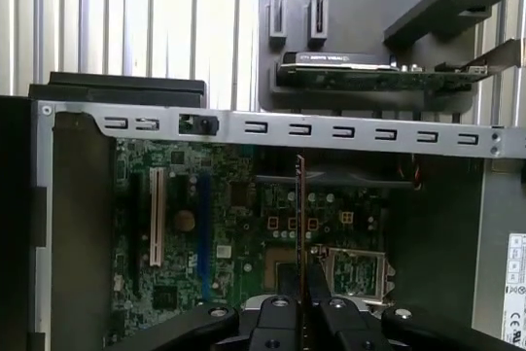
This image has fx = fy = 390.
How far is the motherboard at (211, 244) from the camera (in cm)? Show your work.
Physical size ≈ 24.9 cm
Edges: (114, 241), (382, 251)
Size in the image = √((382 - 114)² + (251 - 241)²) = 268 px
Distance from the camera = focal length × physical size / size in the image = 390 × 24.9 / 268 = 36.2 cm
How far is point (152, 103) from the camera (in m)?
0.207
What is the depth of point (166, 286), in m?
0.354
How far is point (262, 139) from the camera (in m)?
0.193
